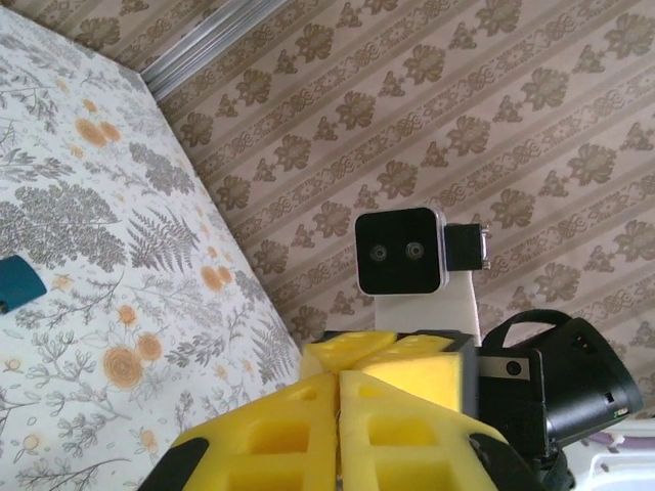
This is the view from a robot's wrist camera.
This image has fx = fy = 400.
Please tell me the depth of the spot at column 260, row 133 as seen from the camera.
28.8 in
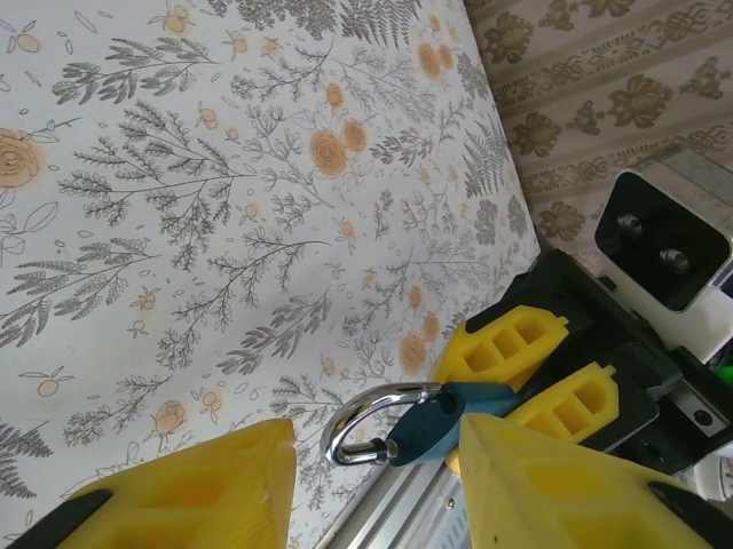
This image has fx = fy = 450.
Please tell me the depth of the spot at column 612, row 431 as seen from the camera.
5.8 in
